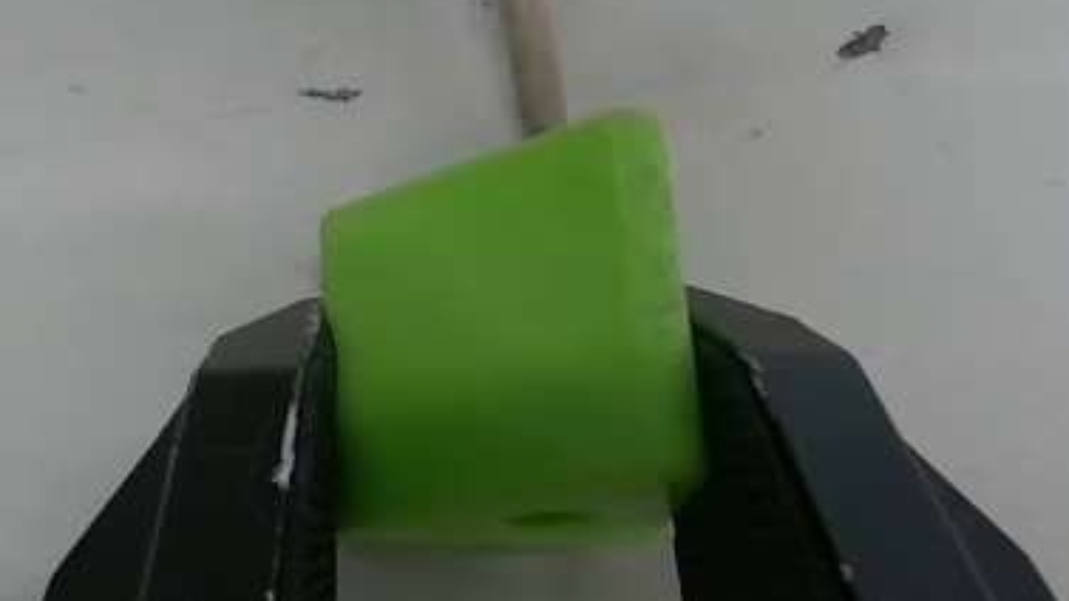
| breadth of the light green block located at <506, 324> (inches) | 1.1 |
